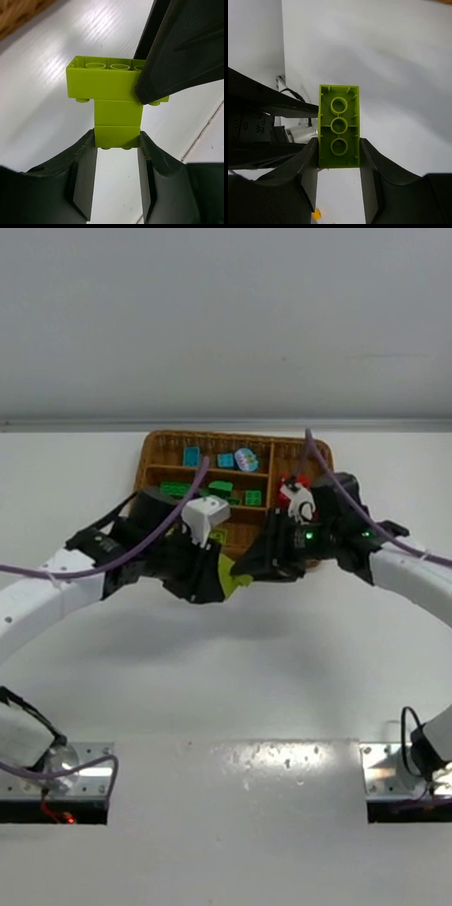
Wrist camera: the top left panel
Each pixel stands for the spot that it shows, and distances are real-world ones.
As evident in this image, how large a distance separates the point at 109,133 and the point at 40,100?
6.29 inches

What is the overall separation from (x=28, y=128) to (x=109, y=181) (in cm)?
14.8

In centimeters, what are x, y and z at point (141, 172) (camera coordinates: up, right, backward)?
(-3.7, 1.8, -11.1)

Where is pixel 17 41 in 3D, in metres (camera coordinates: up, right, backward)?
(0.089, -0.119, -0.238)

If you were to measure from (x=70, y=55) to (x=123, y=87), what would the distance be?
0.174 metres

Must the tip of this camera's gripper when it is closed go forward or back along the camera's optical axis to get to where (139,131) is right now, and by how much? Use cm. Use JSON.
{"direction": "back", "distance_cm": 1.9}

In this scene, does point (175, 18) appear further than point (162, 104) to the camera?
No

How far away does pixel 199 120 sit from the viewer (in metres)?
0.348

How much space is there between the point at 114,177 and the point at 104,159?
3.8cm

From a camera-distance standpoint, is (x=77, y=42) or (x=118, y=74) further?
(x=77, y=42)

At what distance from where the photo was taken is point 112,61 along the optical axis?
12.7 centimetres

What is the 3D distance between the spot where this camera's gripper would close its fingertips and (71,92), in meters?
0.055

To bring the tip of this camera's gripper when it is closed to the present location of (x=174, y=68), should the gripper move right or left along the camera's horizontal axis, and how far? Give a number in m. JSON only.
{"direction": "right", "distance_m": 0.029}

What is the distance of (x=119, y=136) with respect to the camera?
0.131 meters

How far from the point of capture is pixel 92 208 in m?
0.297

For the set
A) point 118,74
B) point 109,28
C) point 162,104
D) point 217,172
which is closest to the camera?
point 217,172

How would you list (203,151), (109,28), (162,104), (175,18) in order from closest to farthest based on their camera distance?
(175,18)
(109,28)
(162,104)
(203,151)

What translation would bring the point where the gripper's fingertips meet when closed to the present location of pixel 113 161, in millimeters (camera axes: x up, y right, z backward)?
(-63, -2, -150)

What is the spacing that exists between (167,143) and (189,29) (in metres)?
0.273

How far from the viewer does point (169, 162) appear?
0.081 metres

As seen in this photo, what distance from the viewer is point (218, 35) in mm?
81

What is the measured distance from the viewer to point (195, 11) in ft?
0.255

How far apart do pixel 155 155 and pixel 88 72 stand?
0.059 meters

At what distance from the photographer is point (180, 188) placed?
0.043 meters

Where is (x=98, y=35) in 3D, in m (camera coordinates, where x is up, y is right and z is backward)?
(0.113, -0.020, -0.269)

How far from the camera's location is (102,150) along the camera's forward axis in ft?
0.954

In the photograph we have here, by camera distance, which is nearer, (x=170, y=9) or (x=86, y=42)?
(x=170, y=9)
